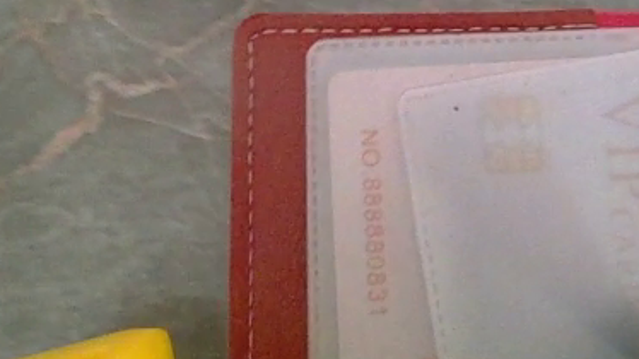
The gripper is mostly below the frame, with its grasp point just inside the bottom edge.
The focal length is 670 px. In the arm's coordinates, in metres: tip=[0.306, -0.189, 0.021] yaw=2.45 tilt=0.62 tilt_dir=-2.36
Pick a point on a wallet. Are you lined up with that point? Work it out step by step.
Wallet: at (269, 188)
Where the gripper would land if lowered vertically: (409, 335)
Error right in the image: about -0.022 m
Error up in the image: about 0.022 m
Image right, in the arm's axes = (cos(yaw), sin(yaw)) = (cos(2.45), sin(2.45)) = (-0.770, 0.638)
Image up, in the arm's axes = (-sin(yaw), cos(yaw)) = (-0.638, -0.770)
Move = error right * image right + error up * image up = -0.022 * (-0.770, 0.638) + 0.022 * (-0.638, -0.770) = (0.003, -0.031) m
Goal = tip + move = (0.306, -0.189) + (0.003, -0.031) = (0.309, -0.220) m
Length of the move = sqrt(0.003^2 + (-0.031)^2) = 0.031 m
Lined up (within 0.02 m)? 0.031 >= 0.02, so no
